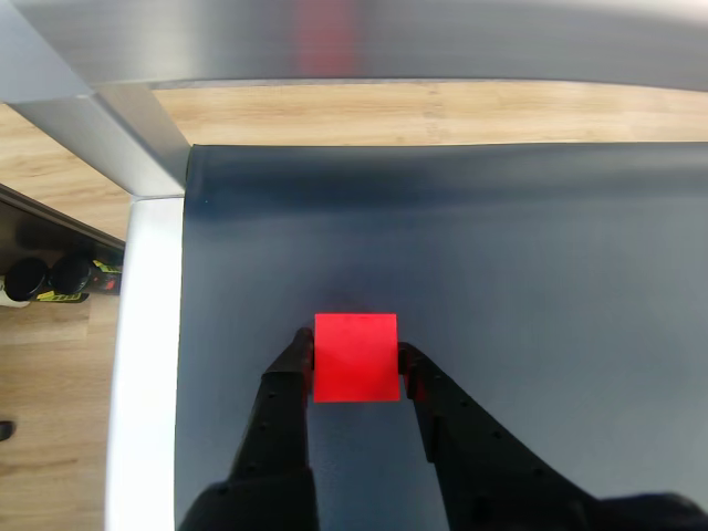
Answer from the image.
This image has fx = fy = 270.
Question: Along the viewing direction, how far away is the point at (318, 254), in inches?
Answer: 6.8 inches.

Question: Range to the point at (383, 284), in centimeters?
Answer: 17.1 centimeters.

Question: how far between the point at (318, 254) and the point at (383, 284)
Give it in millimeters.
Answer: 45 millimeters.

